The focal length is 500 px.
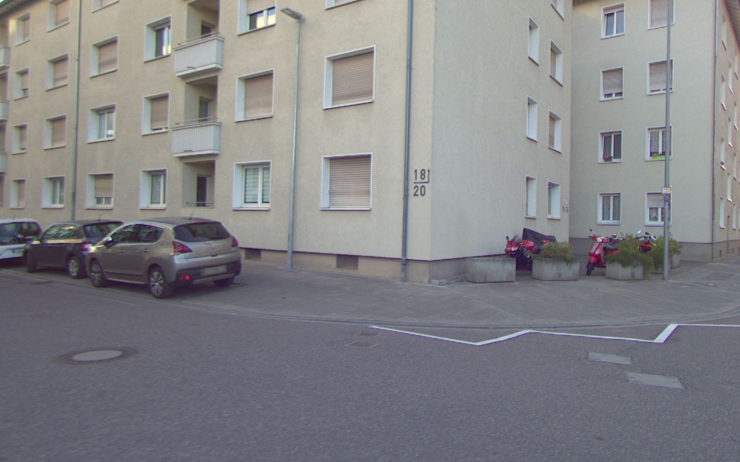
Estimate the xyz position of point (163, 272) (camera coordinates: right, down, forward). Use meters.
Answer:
(-4.20, 0.80, 10.58)

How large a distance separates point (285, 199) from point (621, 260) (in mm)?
9968

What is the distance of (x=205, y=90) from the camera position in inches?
748

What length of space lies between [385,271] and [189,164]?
9601mm

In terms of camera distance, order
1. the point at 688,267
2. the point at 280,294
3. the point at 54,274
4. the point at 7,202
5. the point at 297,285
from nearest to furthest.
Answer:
the point at 280,294 < the point at 297,285 < the point at 54,274 < the point at 688,267 < the point at 7,202

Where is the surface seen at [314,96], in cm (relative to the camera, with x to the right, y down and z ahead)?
(-157, -371, 1424)

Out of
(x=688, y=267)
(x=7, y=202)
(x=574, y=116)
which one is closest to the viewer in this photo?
(x=688, y=267)

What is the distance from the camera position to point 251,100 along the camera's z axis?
16325 mm

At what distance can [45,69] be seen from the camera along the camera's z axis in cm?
2524

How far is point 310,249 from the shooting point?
47.7ft

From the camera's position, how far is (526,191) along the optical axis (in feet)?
59.7

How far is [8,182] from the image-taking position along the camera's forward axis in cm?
2764

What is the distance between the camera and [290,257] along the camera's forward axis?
49.1 feet

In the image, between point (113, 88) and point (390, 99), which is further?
point (113, 88)

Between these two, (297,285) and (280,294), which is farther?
(297,285)

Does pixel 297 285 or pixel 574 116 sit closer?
pixel 297 285

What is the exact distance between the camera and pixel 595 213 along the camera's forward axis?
82.4ft

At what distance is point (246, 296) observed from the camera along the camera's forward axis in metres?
10.3

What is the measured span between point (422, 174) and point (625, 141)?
17.0m

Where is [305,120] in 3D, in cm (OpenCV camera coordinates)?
(-186, -309, 1442)

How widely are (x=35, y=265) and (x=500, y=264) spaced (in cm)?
1349

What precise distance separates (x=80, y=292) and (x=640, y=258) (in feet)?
46.8

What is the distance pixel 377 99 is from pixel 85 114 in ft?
52.2
